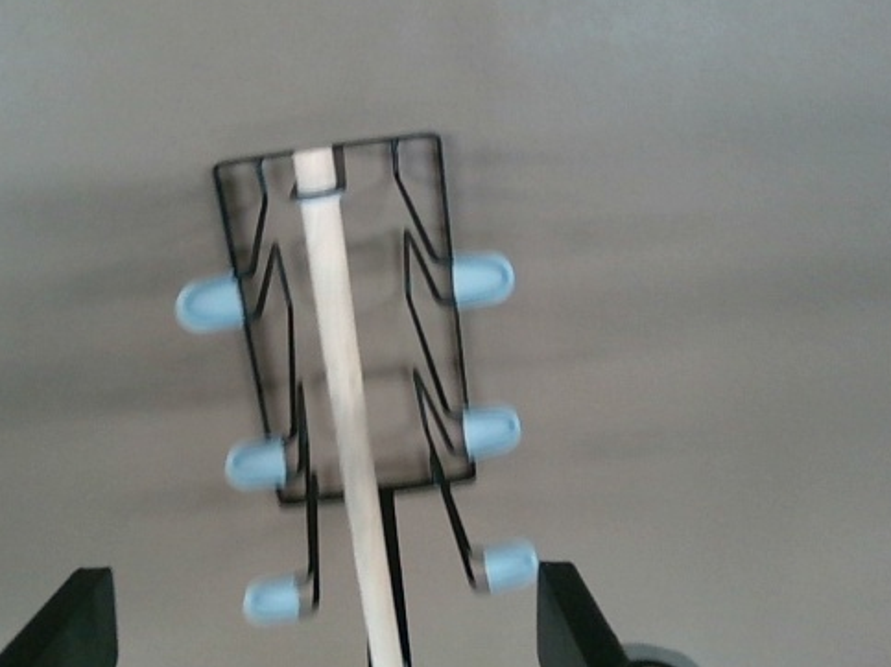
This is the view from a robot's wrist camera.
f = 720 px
Looking at the wrist feed, should the fingers be moved up or down to point at the holder at column 342, row 338?
Answer:
up
would 70 millimeters of forward travel leave the gripper short of the holder at column 342, row 338
Answer:
Yep
